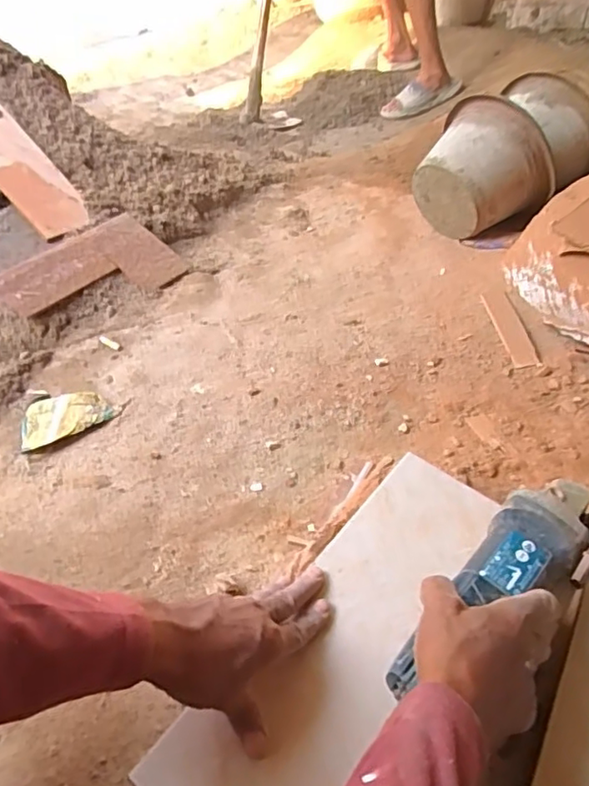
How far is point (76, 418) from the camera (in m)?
0.784
